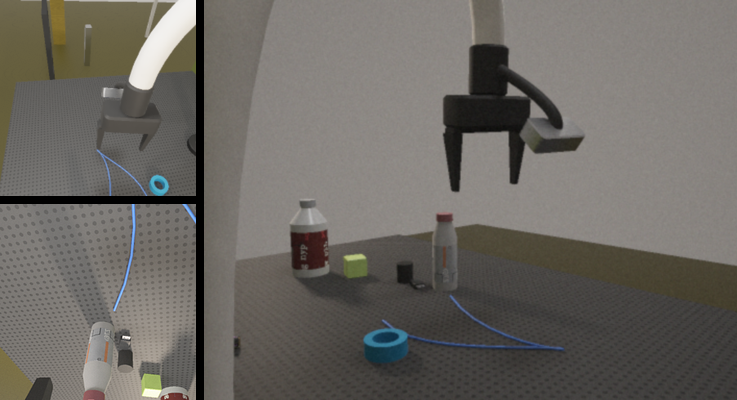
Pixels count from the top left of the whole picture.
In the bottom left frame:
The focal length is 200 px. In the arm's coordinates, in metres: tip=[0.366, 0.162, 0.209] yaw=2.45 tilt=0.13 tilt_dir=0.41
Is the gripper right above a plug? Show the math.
Plug: pixel (125, 342)
Where the gripper would land: (133, 235)
Offset right in the image ≈ -0.005 m
Offset up in the image ≈ -0.204 m
Image right, in the arm's axes = (cos(yaw), sin(yaw)) = (cos(2.45), sin(2.45)) = (-0.770, 0.638)
Image up, in the arm's axes = (-sin(yaw), cos(yaw)) = (-0.638, -0.770)
Move = offset right × image right + offset up × image up = -0.005 × (-0.770, 0.638) + (-0.204) × (-0.638, -0.770) = (0.134, 0.154) m
New position = tip + move = (0.366, 0.162) + (0.134, 0.154) = (0.500, 0.316) m
Length of the move = √(0.134² + 0.154²) = 0.204 m
Lined up (within 0.02 m)? 0.204 ≥ 0.02, so no
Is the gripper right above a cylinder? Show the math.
Cylinder: pixel (125, 361)
Where the gripper would land: (133, 235)
Offset right in the image ≈ -0.003 m
Offset up in the image ≈ -0.240 m
Image right, in the arm's axes = (cos(yaw), sin(yaw)) = (cos(2.45), sin(2.45)) = (-0.770, 0.638)
Image up, in the arm's axes = (-sin(yaw), cos(yaw)) = (-0.638, -0.770)
Move = offset right × image right + offset up × image up = -0.003 × (-0.770, 0.638) + (-0.240) × (-0.638, -0.770) = (0.155, 0.183) m
New position = tip + move = (0.366, 0.162) + (0.155, 0.183) = (0.521, 0.345) m
Length of the move = √(0.155² + 0.183²) = 0.240 m
Lined up (within 0.02 m)? 0.240 ≥ 0.02, so no
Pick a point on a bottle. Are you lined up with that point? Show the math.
Bottle: pixel (98, 361)
Where the gripper would land: (133, 235)
Offset right in the image ≈ -0.044 m
Offset up in the image ≈ -0.161 m
Image right, in the arm's axes = (cos(yaw), sin(yaw)) = (cos(2.45), sin(2.45)) = (-0.770, 0.638)
Image up, in the arm's axes = (-sin(yaw), cos(yaw)) = (-0.638, -0.770)
Move = offset right × image right + offset up × image up = -0.044 × (-0.770, 0.638) + (-0.161) × (-0.638, -0.770) = (0.137, 0.096) m
New position = tip + move = (0.366, 0.162) + (0.137, 0.096) = (0.503, 0.258) m
Length of the move = √(0.137² + 0.096²) = 0.167 m
Lined up (within 0.02 m)? 0.167 ≥ 0.02, so no
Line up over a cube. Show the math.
Cube: pixel (151, 385)
Where the gripper would land: (133, 235)
Offset right in the image ≈ 0.056 m
Offset up in the image ≈ -0.331 m
Image right, in the arm's axes = (cos(yaw), sin(yaw)) = (cos(2.45), sin(2.45)) = (-0.770, 0.638)
Image up, in the arm's axes = (-sin(yaw), cos(yaw)) = (-0.638, -0.770)
Move = offset right × image right + offset up × image up = 0.056 × (-0.770, 0.638) + (-0.331) × (-0.638, -0.770) = (0.168, 0.291) m
New position = tip + move = (0.366, 0.162) + (0.168, 0.291) = (0.534, 0.453) m
Length of the move = √(0.168² + 0.291²) = 0.336 m
Lined up before moving (within 0.02 m)? 0.336 ≥ 0.02, so no
